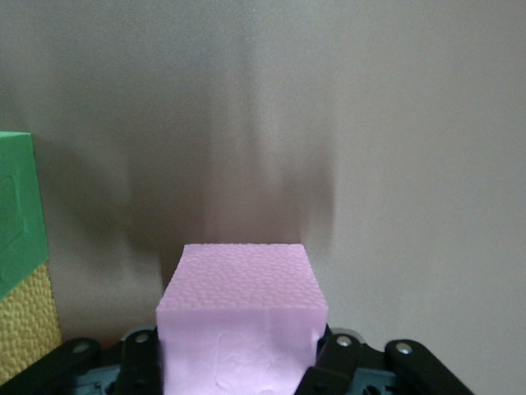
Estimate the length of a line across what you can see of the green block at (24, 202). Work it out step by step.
True size ~ 6.0 cm
Edge pixels: (24, 133), (24, 278)
Size in the image = 278 - 133 = 145 px
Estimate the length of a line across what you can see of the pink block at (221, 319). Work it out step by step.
True size ~ 5.7 cm
Edge pixels: (157, 319), (326, 319)
Size in the image = 326 - 157 = 169 px
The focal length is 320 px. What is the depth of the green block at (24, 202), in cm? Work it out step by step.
Depth = focal length * true size / size in the image = 320 * 6.0 / 145 = 13.2 cm
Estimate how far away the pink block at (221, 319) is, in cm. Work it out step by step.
Depth = focal length * true size / size in the image = 320 * 5.7 / 169 = 10.8 cm
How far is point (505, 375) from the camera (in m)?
0.212
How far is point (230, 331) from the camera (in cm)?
10.6
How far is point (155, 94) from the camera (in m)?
0.138
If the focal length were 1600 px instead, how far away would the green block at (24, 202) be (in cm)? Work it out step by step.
Depth = focal length * true size / size in the image = 1600 * 6.0 / 145 = 66.2 cm
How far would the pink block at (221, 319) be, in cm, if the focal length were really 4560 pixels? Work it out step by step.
Depth = focal length * true size / size in the image = 4560 * 5.7 / 169 = 153.8 cm
